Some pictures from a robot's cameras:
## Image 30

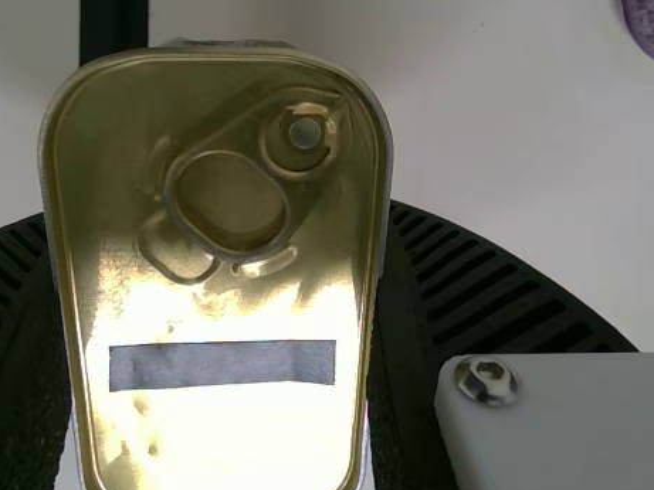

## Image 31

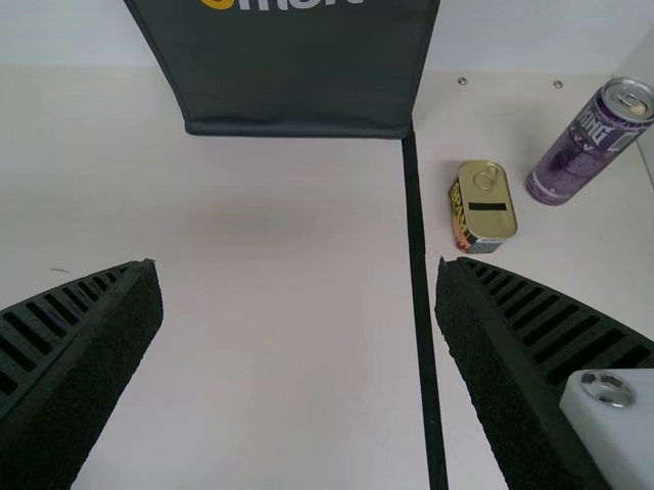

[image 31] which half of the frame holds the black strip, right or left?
Right.
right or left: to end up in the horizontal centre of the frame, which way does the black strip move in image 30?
Right.
